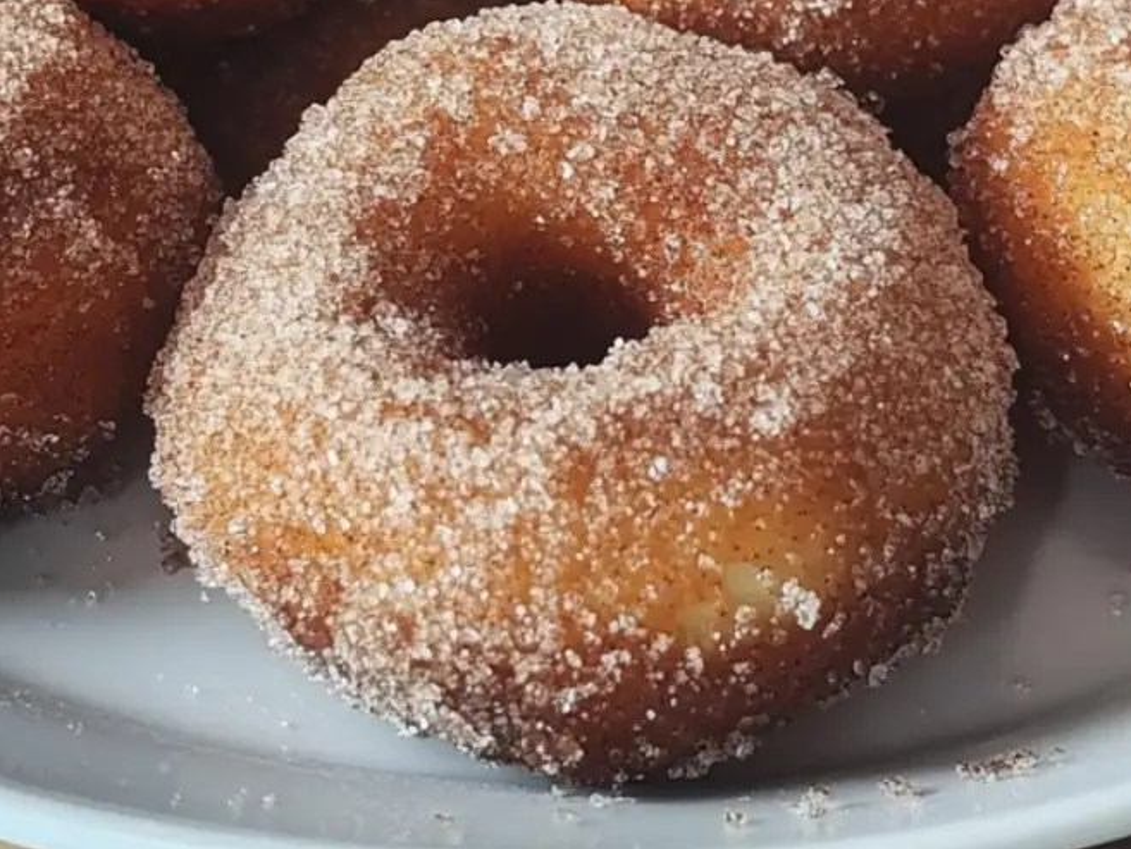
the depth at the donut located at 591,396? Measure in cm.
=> It's about 27.5 cm away.
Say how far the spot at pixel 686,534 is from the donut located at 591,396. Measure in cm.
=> Looks like 1.5 cm.
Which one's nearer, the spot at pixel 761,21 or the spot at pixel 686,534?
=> the spot at pixel 686,534
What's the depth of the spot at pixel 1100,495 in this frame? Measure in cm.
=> The spot at pixel 1100,495 sits about 30.4 cm away.
